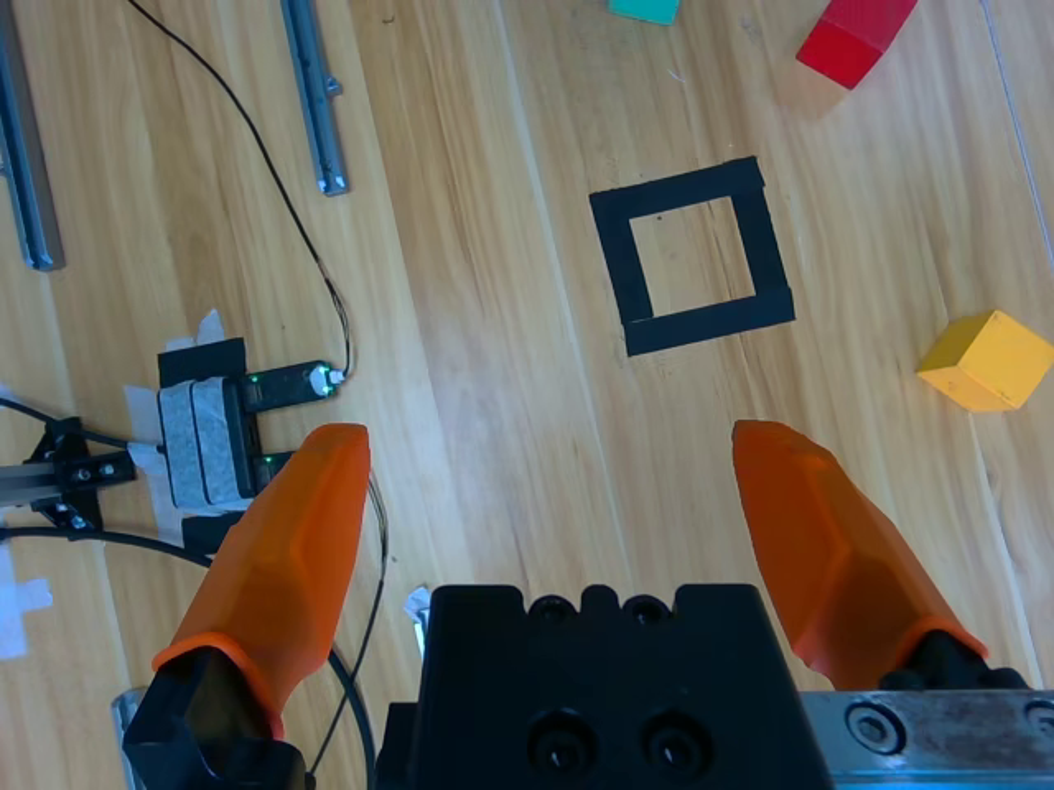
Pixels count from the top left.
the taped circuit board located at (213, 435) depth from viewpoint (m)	0.376
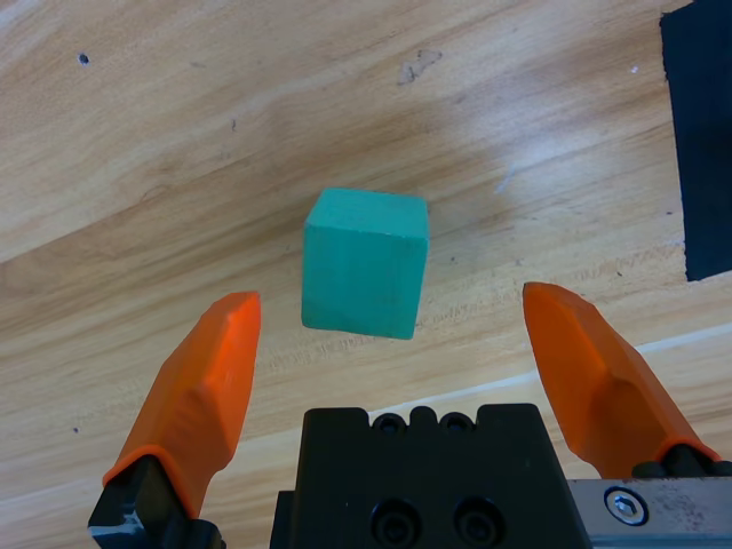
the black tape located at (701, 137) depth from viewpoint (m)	0.158
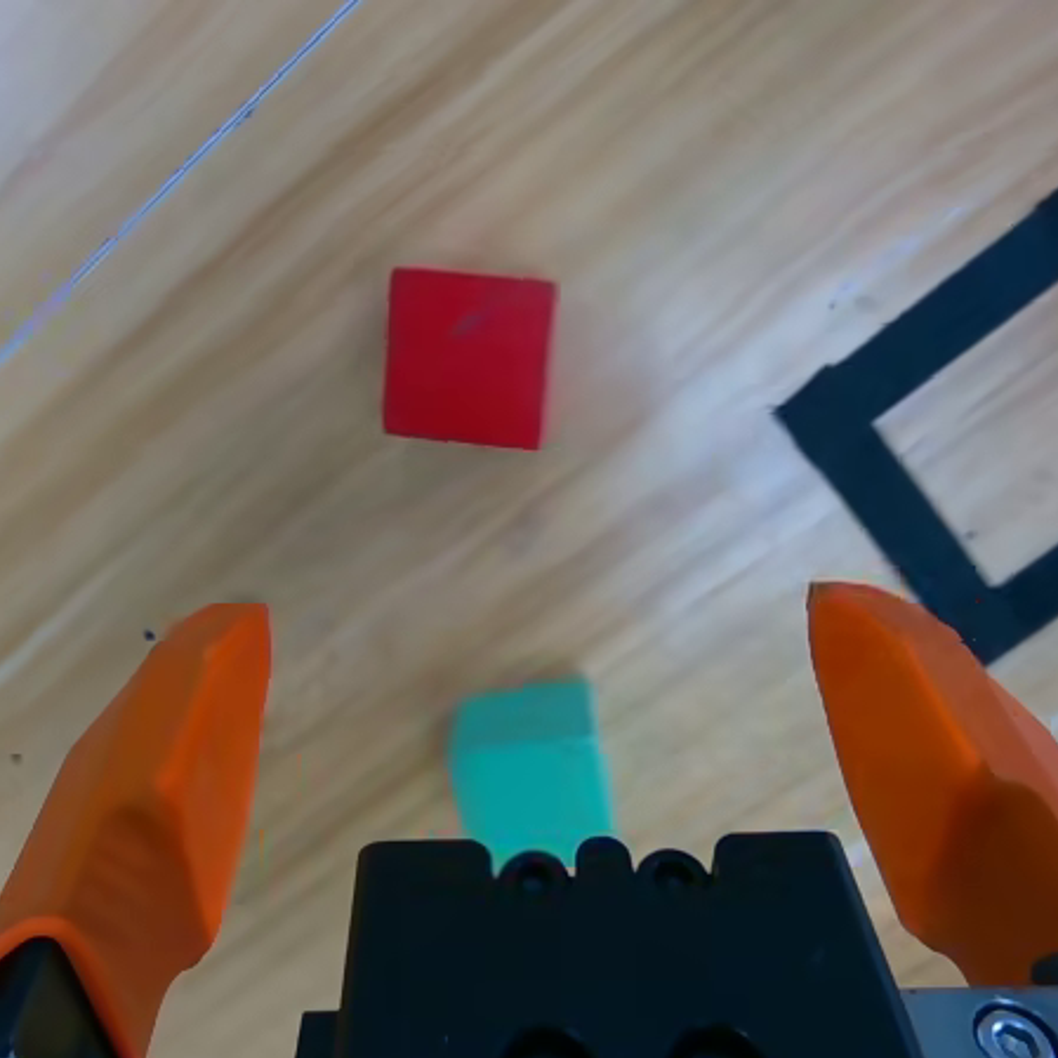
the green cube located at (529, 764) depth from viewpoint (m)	0.251
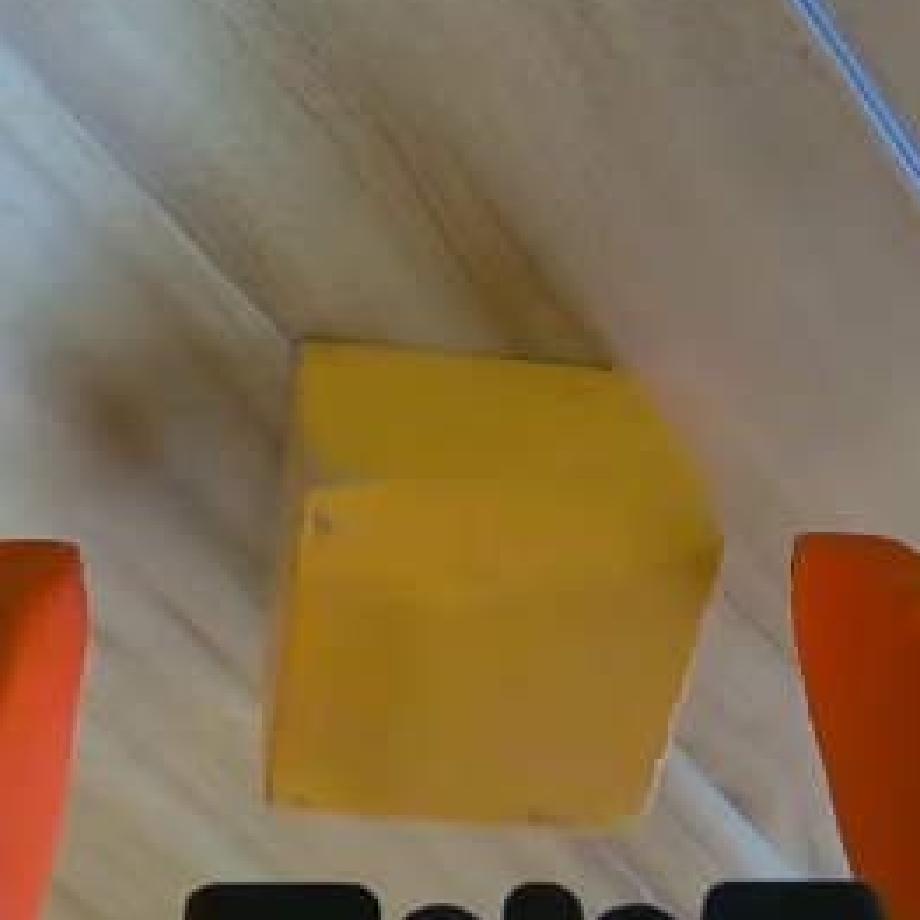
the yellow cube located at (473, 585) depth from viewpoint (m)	0.128
